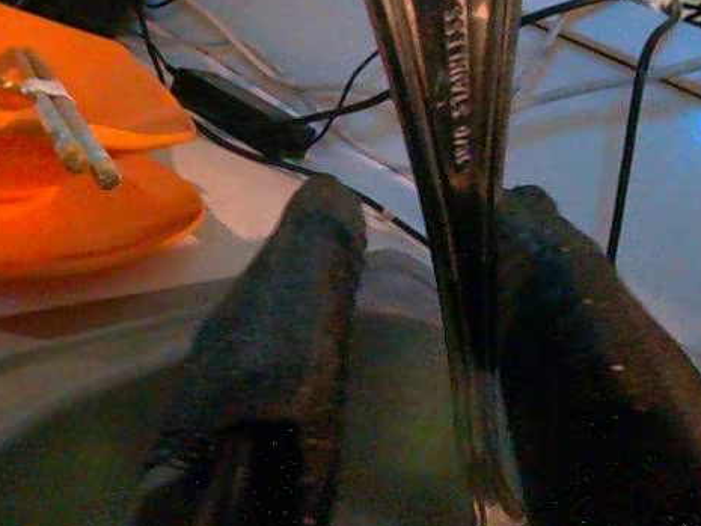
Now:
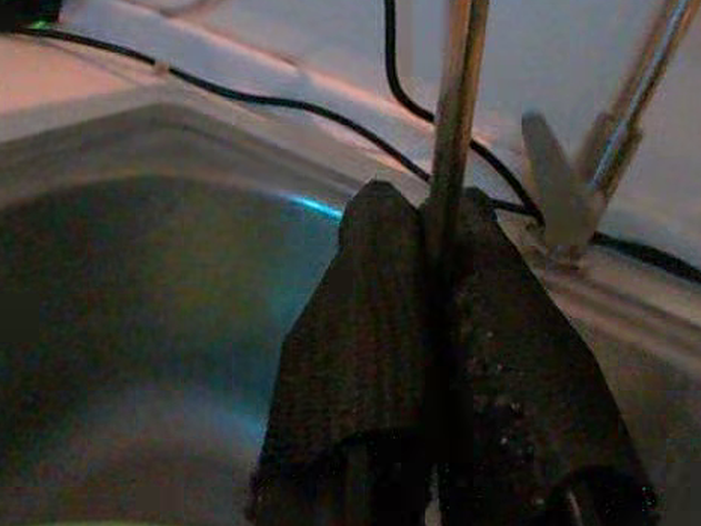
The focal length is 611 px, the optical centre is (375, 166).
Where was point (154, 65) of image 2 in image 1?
[382, 212]
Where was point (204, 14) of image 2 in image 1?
hidden
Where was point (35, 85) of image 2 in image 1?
hidden
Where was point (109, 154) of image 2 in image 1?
[362, 287]
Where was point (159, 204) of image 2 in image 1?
[393, 339]
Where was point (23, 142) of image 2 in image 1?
hidden
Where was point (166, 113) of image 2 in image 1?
[396, 258]
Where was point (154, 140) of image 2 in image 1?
[391, 282]
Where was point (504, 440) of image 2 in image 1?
on the gripper
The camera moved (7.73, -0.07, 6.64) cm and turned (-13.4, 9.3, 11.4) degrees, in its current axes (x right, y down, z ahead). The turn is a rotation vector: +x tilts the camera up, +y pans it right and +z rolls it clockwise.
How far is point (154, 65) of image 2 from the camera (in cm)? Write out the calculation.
Match in image 1: (382, 212)
Lens distortion: small
With the camera's turn undone = (382, 212) rotated by (13.4, -9.3, -11.4) degrees = (277, 76)
Disparity in x = 277 − 154 = 123 px
Pixels from centre = 277 − 375 = -98 px
Depth = (focal length × move right − pixels from centre × move ahead) / disparity = (611 × 7.73 − (-98) × 6.64) / 123 = (4723.03 − (-650.72)) / 123 = 5373.75 / 123 = 43.7 cm
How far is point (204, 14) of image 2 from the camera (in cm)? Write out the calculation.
Match in image 1: hidden, so can't triangulate
Depth ≈ 44.6 cm
